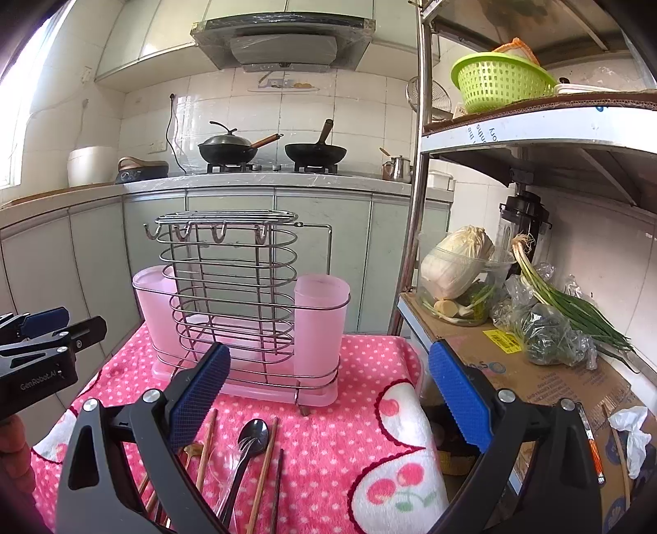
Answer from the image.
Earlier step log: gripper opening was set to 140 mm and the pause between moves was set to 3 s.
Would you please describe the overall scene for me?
This is a kitchen with pale green cabinets, white wall tiles and two dark pans on the stove beneath a range hood. In the foreground, a wire rack with pink plastic holders stands on a pink polka-dot cloth, with spoons and chopsticks lying in front of it. On the right, a metal shelving unit holds vegetables, a green basket and other kitchen items.
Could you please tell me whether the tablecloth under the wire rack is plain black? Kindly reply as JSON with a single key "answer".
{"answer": "no"}
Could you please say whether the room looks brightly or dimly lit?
Brightly lit
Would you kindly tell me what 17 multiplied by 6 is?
102
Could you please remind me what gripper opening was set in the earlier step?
The gripper opening was set to 140 mm.
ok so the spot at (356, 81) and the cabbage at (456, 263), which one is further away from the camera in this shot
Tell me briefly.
The spot at (356, 81) is farther.
